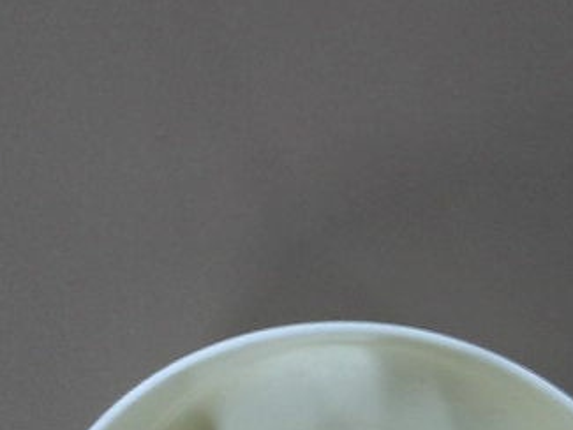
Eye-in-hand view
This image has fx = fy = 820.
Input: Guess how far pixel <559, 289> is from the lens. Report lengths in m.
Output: 0.174 m
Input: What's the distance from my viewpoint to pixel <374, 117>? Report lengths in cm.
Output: 17.8 cm
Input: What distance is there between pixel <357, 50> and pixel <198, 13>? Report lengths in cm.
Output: 3.5 cm
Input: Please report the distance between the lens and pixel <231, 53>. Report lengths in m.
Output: 0.181 m
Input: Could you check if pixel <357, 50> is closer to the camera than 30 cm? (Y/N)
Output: Y
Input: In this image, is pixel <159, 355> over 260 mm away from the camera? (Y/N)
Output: N
